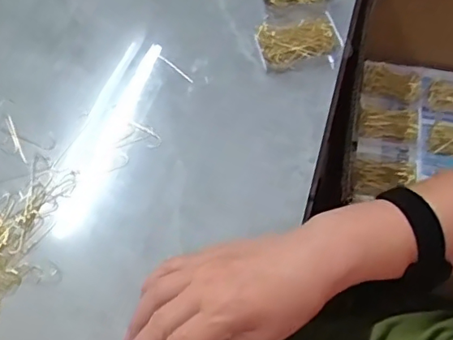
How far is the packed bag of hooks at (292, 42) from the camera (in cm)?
51.1
